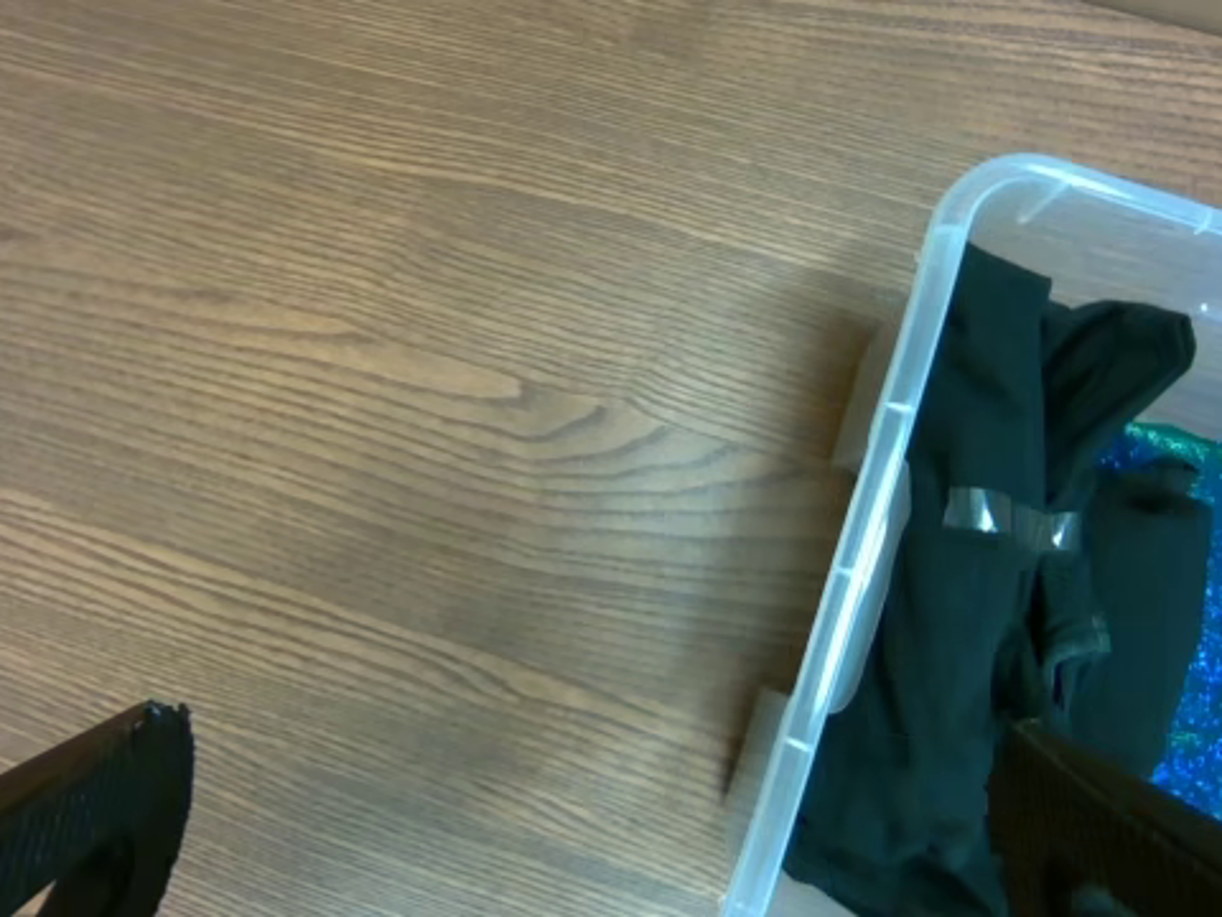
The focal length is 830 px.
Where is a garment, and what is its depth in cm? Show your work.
Location: (1045, 378)
Edges: (894, 573), (1106, 636)
Apparent size = √((1106 − 894)² + (636 − 573)²) = 221 px
True size ≈ 7.3 cm
Depth = focal length × true size / apparent size = 830 × 7.3 / 221 = 27.4 cm
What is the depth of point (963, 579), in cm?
25.5
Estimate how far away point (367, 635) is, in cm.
37.5
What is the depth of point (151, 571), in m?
0.38
